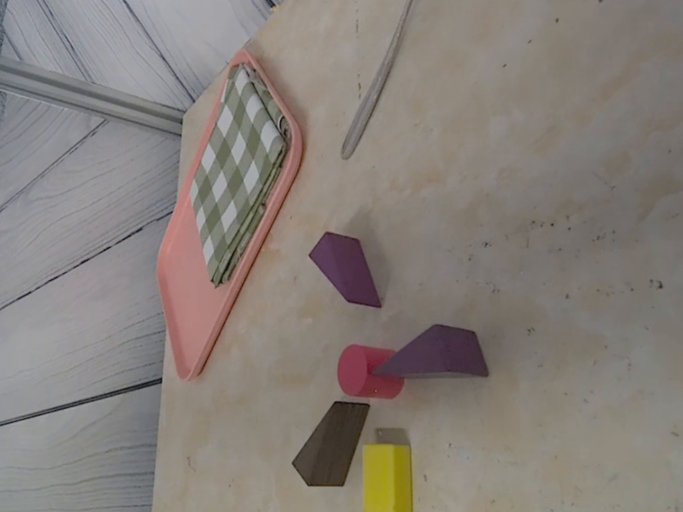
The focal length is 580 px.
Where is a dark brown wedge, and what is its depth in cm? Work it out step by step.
Pixel: (328, 456)
Edges: (314, 486), (342, 402)
Size in pixels = √((342 − 314)² + (486 − 402)²) = 89 px
Physical size ≈ 5.9 cm
Depth = focal length × physical size / size in pixels = 580 × 5.9 / 89 = 38.4 cm
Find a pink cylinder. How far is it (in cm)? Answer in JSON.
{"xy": [365, 368], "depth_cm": 35.3}
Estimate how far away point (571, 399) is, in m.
0.27
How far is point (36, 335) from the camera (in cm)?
74.2
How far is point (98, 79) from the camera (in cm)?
75.3
